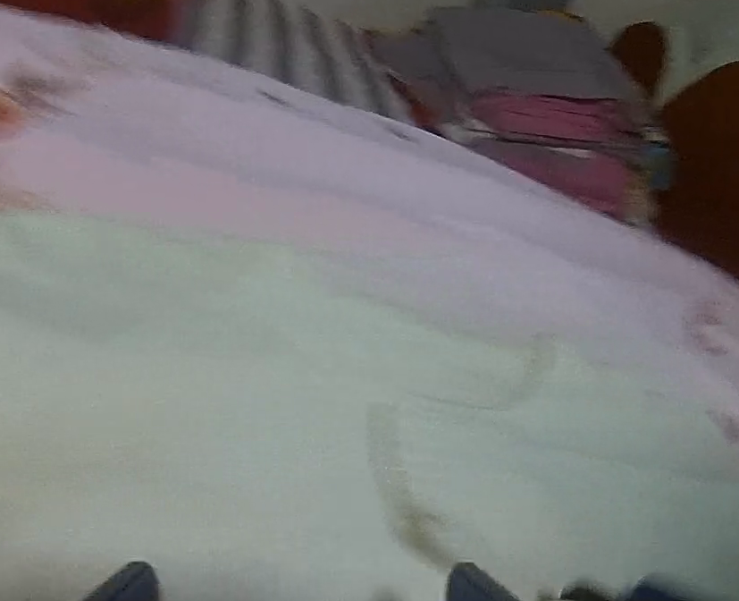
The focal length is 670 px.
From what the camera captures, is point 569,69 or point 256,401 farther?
point 569,69

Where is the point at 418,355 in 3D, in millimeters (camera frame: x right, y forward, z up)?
(22, 294, -24)

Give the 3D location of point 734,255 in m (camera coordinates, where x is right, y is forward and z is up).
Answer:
(0.802, 1.309, 0.130)

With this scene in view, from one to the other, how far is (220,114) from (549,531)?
28.9 centimetres

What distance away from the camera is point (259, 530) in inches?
7.47

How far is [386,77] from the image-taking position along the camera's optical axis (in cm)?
148.5

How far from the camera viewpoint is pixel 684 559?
0.283 metres

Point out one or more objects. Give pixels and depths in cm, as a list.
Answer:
- pale green garment (163,385): 21.3 cm

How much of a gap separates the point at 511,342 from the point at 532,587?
14.4 cm

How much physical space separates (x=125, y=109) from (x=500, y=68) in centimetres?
123.4

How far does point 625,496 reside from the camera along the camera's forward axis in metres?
0.293

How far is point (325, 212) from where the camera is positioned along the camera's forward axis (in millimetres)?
347

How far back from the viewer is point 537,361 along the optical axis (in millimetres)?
341

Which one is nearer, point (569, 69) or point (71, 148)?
point (71, 148)

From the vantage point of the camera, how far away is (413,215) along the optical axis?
39.0cm

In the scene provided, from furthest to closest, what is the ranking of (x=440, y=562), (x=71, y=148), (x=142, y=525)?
(x=71, y=148) → (x=440, y=562) → (x=142, y=525)

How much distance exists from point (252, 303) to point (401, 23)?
1736mm

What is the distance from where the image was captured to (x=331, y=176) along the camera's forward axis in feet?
1.245
